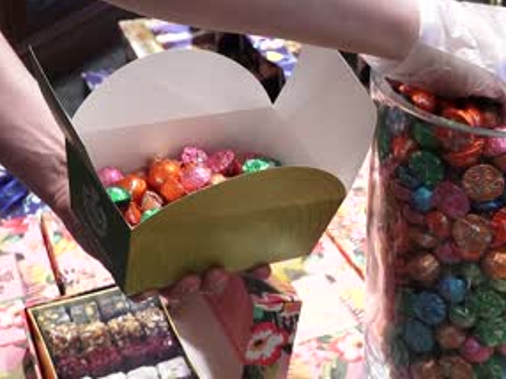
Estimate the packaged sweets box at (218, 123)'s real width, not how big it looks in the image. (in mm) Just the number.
233
